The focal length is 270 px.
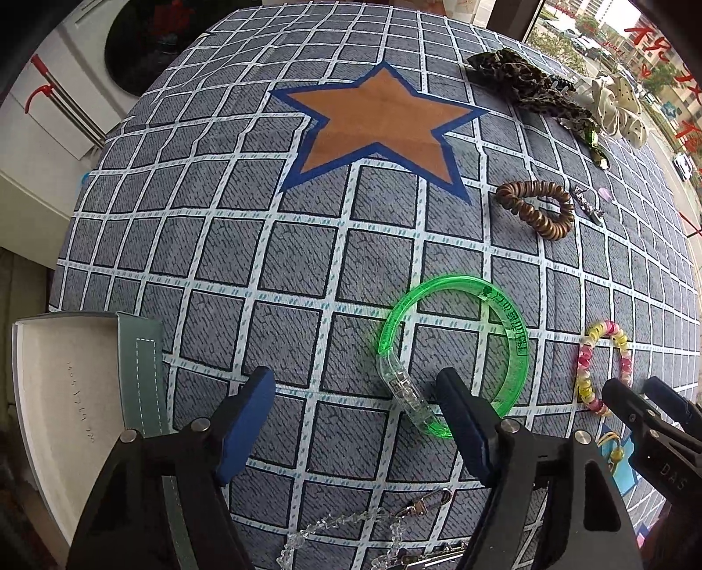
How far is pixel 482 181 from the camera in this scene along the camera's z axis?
0.14m

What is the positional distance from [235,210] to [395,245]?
92mm

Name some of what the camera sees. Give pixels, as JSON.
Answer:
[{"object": "green plastic bangle", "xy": [456, 350]}, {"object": "clear bead chain", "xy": [374, 514]}, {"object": "open white jewelry box", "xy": [57, 403]}, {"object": "brown spiral hair tie", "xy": [535, 205]}]

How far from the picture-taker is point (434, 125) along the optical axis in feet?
0.50

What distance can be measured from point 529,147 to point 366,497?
0.849ft

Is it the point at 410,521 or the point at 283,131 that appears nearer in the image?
the point at 410,521

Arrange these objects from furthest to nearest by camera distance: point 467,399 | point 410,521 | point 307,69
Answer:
point 307,69 → point 410,521 → point 467,399

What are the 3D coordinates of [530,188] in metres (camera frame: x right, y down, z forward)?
(0.111, -0.069, 0.133)

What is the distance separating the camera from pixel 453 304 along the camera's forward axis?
13.0cm

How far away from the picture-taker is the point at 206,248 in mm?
134

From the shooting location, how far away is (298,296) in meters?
0.13

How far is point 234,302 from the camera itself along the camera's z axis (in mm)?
129

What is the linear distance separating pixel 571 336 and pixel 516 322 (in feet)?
0.17

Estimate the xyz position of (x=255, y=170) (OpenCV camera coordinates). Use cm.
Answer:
(-6.0, -7.9, 14.4)

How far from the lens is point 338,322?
12.7cm

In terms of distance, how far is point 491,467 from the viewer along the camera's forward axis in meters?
0.05

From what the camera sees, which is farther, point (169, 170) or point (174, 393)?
point (169, 170)

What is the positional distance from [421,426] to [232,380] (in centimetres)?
9.5
